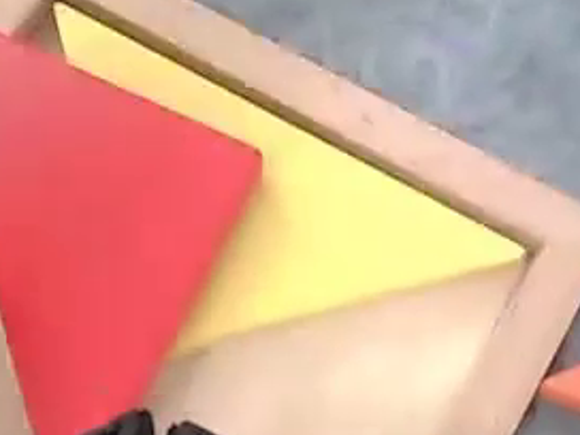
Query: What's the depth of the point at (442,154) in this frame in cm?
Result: 17.3
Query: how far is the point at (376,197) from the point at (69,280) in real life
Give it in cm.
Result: 5.5
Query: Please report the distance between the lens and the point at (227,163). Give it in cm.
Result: 16.0
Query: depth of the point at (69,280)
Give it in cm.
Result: 15.3
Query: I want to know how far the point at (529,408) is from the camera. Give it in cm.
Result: 16.9
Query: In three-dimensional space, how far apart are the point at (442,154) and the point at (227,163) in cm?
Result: 4.0
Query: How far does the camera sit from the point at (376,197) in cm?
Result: 16.9
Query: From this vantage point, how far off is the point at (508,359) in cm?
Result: 16.3
